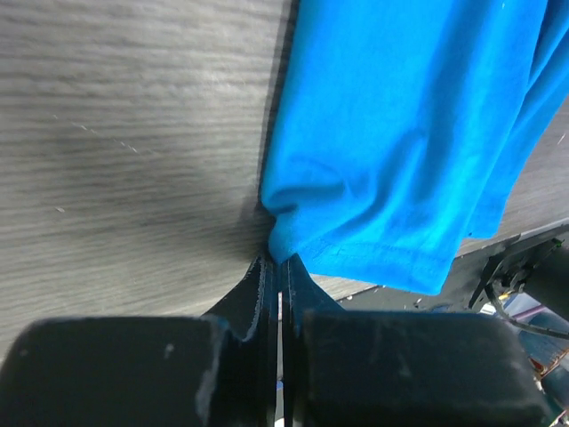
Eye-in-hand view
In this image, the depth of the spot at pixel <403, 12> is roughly 11.9 centimetres.
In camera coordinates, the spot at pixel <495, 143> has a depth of 17.1 centimetres.
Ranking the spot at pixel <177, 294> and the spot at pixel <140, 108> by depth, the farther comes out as the spot at pixel <177, 294>.
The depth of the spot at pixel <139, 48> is 8.6 centimetres.
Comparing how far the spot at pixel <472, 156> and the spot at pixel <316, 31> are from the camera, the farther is the spot at pixel <472, 156>.
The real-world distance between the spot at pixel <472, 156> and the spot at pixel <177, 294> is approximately 15.1 centimetres.
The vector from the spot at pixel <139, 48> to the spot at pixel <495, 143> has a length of 16.4 centimetres.
